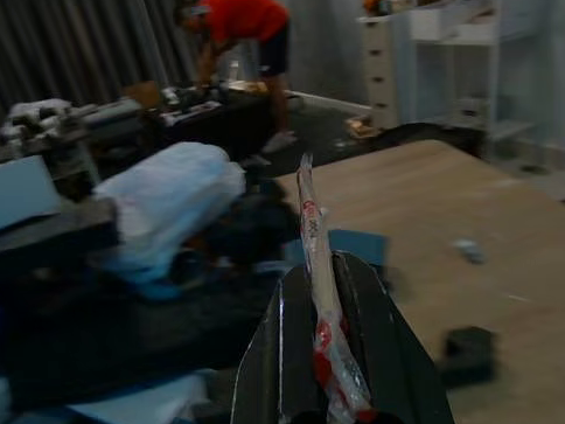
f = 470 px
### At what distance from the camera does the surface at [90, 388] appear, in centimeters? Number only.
30.7

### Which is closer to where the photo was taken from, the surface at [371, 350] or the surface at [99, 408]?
surface at [371, 350]

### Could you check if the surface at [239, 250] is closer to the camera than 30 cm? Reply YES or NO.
NO

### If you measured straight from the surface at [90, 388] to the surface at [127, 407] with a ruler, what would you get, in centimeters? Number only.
2.8

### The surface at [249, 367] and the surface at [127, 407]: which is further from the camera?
surface at [127, 407]

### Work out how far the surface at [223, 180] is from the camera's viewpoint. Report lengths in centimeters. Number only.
44.7

